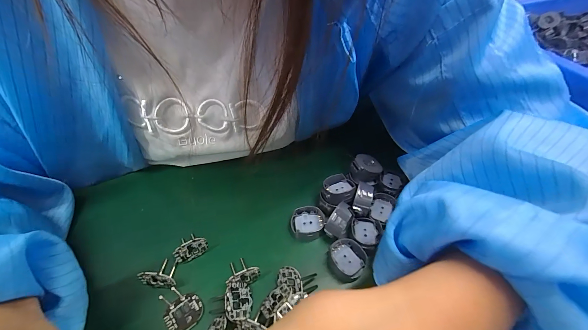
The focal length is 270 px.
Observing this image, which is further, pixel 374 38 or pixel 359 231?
pixel 359 231

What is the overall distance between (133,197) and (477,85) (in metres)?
0.285

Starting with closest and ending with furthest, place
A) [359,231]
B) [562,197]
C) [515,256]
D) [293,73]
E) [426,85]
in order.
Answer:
1. [515,256]
2. [562,197]
3. [293,73]
4. [426,85]
5. [359,231]

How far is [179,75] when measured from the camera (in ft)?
0.648

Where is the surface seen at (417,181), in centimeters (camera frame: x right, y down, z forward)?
(8.0, 1.1, 17.2)

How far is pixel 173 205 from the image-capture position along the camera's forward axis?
9.31 inches

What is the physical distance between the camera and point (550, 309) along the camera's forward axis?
88 mm

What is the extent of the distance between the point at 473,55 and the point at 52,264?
0.860 feet

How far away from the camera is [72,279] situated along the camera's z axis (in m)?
0.138

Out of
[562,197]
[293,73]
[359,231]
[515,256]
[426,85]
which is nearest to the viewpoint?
[515,256]

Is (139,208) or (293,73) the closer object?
(293,73)

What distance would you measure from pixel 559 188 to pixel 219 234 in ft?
0.686

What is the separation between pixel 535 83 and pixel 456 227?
5.43 inches

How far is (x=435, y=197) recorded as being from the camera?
0.355 ft

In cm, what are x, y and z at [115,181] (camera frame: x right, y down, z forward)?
(-17.0, 1.5, 25.3)

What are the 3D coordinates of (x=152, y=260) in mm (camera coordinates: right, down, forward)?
(-109, 74, 206)

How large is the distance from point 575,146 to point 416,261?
114mm

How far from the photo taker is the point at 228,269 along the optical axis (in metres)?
0.201

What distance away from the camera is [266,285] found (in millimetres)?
194

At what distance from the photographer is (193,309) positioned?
0.181 m

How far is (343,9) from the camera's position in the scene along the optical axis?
145 mm

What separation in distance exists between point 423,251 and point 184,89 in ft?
0.627
